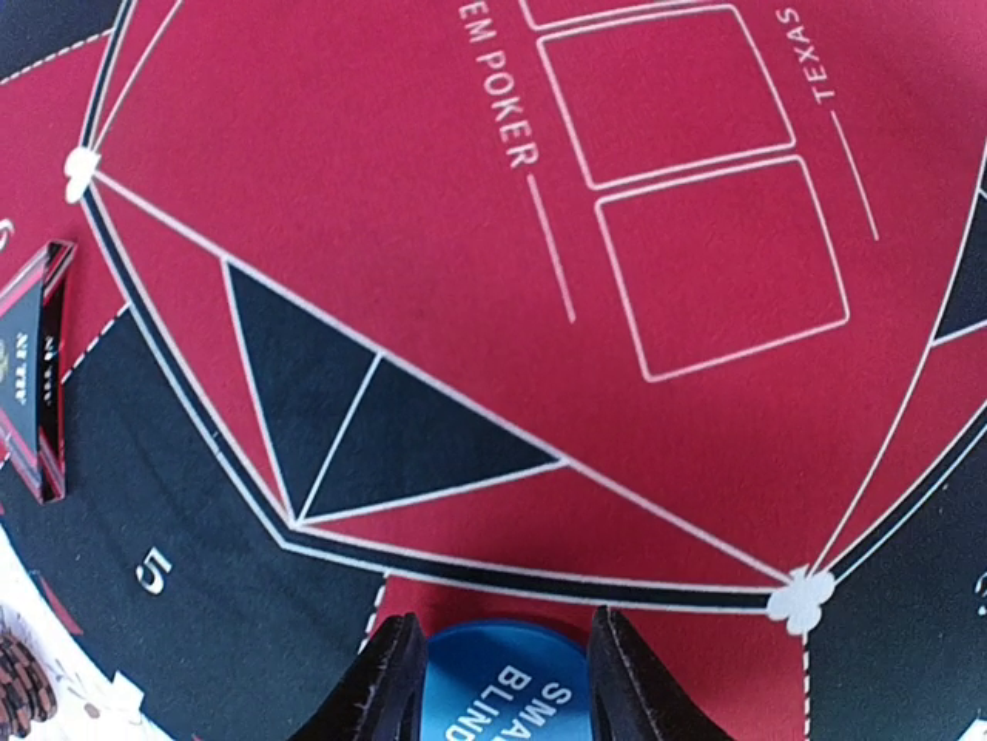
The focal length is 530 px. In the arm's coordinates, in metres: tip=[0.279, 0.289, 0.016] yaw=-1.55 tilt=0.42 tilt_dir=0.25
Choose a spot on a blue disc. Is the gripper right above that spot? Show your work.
Blue disc: at (501, 680)
Going straight down, the gripper lands at: (505, 628)
Gap right in the image ≈ 0.000 m
Gap up in the image ≈ -0.013 m
Image right, in the arm's axes = (cos(yaw), sin(yaw)) = (cos(-1.55), sin(-1.55)) = (0.021, -1.000)
Image up, in the arm's axes = (-sin(yaw), cos(yaw)) = (1.000, 0.021)
Move = gap right × image right + gap up × image up = 0.000 × (0.021, -1.000) + (-0.013) × (1.000, 0.021) = (-0.013, 0.000) m
Goal = tip + move = (0.279, 0.289) + (-0.013, 0.000) = (0.266, 0.289) m
Distance to move = √((-0.013)² + 0.000²) = 0.013 m
Lined up (within 0.02 m)? 0.013 < 0.02, so yes
